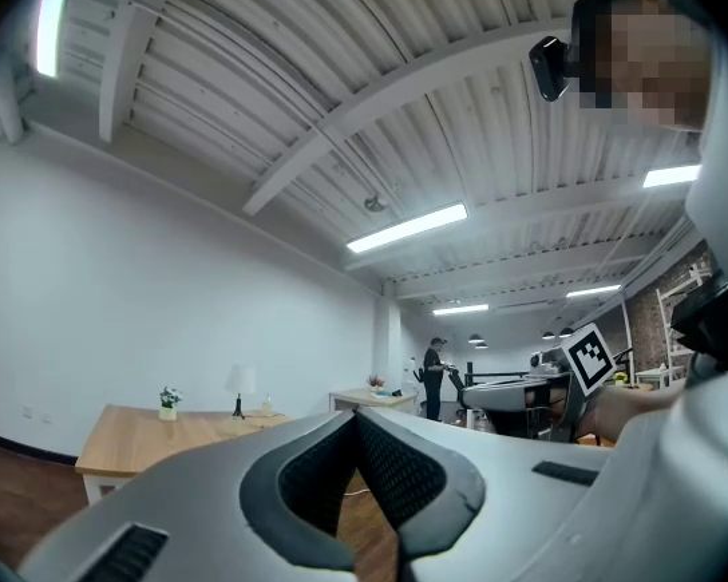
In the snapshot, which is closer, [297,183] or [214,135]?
[214,135]

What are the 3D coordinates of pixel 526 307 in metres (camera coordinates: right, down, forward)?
(3.343, 0.293, 3.505)

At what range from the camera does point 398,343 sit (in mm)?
3193

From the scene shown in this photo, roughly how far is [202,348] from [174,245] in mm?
814

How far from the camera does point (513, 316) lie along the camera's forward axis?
12.832 ft

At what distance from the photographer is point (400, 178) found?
149.7 centimetres

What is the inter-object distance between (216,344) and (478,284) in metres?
3.12

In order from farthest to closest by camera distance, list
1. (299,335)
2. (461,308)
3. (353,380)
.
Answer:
(461,308) → (353,380) → (299,335)

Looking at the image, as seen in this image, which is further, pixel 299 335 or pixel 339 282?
pixel 339 282

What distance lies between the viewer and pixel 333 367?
2.23m

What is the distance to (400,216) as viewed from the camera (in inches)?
75.40

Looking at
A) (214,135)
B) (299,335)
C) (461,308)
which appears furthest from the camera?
(461,308)

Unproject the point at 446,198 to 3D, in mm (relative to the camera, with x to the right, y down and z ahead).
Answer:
(729, -825, 1650)

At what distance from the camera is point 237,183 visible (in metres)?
1.49

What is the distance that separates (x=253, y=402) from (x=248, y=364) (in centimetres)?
33.0

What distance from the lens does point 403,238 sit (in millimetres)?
2064

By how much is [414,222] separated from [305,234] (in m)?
1.25

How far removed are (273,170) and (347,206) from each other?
753 millimetres

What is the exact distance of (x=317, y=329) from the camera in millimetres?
2155

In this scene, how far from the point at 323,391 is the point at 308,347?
53.6cm

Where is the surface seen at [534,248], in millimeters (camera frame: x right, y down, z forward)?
(2183, -574, 2133)

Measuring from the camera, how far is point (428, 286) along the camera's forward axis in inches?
122.69

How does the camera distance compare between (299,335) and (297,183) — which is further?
(299,335)
